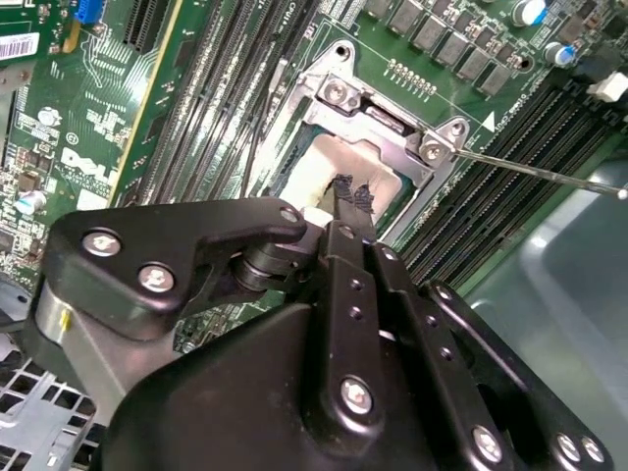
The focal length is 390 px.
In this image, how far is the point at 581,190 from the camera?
0.17m

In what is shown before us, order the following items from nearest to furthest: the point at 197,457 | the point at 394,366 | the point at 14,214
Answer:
1. the point at 197,457
2. the point at 394,366
3. the point at 14,214

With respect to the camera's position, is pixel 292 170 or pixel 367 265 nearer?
pixel 367 265

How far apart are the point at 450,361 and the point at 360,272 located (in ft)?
0.10

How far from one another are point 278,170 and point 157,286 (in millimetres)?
107

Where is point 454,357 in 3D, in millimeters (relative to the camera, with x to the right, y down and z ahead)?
(31, 27, 84)

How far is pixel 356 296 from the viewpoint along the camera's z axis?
0.290 ft

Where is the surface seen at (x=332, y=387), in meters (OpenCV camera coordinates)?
(0.003, 0.024, 0.062)

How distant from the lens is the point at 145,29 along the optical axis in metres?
0.14

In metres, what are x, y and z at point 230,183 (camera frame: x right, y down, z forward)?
(-0.037, -0.022, 0.173)

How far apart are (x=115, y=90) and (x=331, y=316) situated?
0.449ft

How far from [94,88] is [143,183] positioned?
0.138 feet

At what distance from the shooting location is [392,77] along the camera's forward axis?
0.15 m

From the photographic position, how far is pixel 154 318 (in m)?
0.07

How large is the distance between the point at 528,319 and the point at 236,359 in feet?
0.48

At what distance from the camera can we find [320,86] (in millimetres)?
152

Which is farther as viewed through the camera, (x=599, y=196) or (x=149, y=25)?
(x=599, y=196)

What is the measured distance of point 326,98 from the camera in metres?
0.15

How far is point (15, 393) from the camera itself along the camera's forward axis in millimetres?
230

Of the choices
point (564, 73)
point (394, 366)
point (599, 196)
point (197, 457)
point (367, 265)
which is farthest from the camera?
point (599, 196)

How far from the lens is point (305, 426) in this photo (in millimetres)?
62

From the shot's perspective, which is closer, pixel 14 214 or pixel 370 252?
pixel 370 252

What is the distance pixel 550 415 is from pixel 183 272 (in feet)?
0.28
